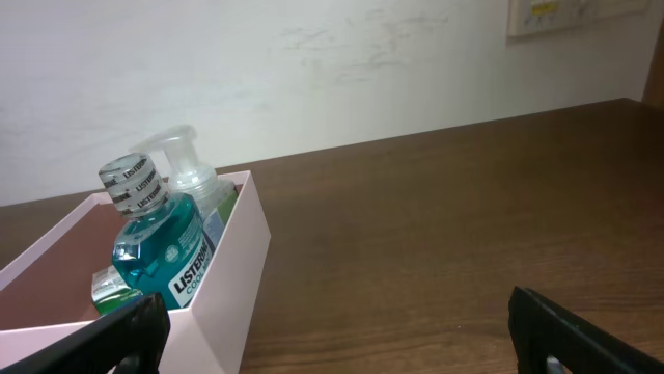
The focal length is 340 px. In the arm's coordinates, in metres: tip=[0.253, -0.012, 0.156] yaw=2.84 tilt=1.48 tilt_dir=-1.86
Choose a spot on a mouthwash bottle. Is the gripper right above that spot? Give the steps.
Mouthwash bottle: at (156, 244)
Going straight down, the gripper lands: below the picture
Gap right in the picture ≈ -0.122 m
Gap up in the picture ≈ 0.105 m
Picture right, in the arm's axes = (cos(yaw), sin(yaw)) = (cos(2.84), sin(2.84)) = (-0.955, 0.297)
Picture up, in the arm's axes = (-sin(yaw), cos(yaw)) = (-0.297, -0.955)
Move = gap right × picture right + gap up × picture up = -0.122 × (-0.955, 0.297) + 0.105 × (-0.297, -0.955) = (0.085, -0.137) m
Target = tip + move = (0.253, -0.012) + (0.085, -0.137) = (0.338, -0.149) m
Length of the move = √(0.085² + (-0.137)²) = 0.161 m
Lined up (within 0.02 m)? 0.161 ≥ 0.02, so no
